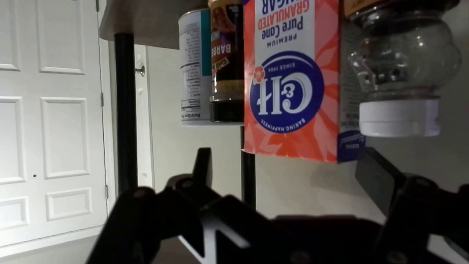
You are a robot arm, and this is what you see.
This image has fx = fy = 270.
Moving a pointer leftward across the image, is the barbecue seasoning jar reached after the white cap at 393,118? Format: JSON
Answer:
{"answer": "yes"}
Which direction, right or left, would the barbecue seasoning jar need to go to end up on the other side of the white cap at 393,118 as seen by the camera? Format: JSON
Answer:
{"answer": "right"}
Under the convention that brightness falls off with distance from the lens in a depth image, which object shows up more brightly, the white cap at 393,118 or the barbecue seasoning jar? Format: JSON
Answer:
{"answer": "the white cap"}
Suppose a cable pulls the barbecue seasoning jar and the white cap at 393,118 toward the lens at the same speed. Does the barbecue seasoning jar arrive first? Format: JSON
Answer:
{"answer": "no"}
